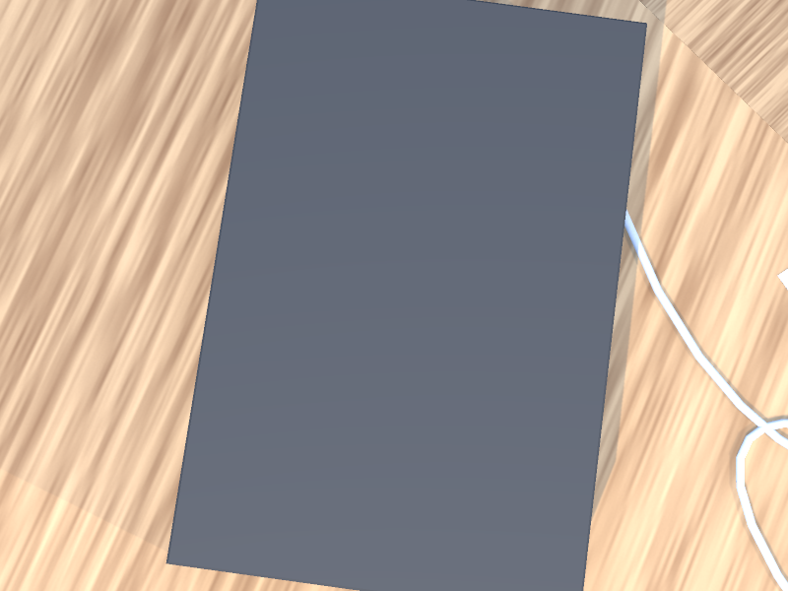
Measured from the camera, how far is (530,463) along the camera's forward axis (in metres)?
0.516

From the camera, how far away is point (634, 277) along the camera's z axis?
607 millimetres

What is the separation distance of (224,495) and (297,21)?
16.9cm

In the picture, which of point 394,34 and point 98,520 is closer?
point 394,34

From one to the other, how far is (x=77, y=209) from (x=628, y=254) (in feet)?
0.722

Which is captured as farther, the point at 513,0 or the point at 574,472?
the point at 513,0

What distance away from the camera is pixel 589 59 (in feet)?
1.776

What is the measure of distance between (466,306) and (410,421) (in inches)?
1.72

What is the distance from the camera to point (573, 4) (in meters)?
0.627

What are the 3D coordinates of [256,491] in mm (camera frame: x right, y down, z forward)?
(-46, 66, 513)

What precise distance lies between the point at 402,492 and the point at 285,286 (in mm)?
81

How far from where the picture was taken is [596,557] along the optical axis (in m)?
0.587

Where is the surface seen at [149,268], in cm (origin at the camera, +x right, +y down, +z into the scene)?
(-9.7, -1.1, 60.5)

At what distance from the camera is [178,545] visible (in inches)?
20.08

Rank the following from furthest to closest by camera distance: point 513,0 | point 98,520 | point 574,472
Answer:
point 513,0
point 98,520
point 574,472

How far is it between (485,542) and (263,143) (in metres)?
0.157

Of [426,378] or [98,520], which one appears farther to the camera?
[98,520]

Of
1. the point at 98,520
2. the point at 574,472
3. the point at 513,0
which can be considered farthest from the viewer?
the point at 513,0

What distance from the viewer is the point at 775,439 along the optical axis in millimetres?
593

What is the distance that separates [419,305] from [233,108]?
142 millimetres

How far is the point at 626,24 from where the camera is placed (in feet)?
1.784

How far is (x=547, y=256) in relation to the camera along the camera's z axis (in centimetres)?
52.9

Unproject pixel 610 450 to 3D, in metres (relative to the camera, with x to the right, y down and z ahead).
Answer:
(0.084, 0.060, 0.594)
